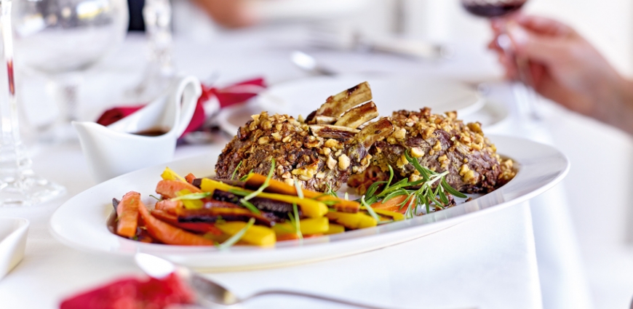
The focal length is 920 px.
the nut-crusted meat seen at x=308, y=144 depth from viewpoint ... 62.3 cm
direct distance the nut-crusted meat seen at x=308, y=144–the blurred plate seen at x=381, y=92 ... 37.0 cm
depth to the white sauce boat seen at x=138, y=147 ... 70.9 cm
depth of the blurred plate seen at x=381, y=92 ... 98.1 cm
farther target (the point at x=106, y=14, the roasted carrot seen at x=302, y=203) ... the point at x=106, y=14
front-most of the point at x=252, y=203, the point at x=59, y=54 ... the point at x=252, y=203
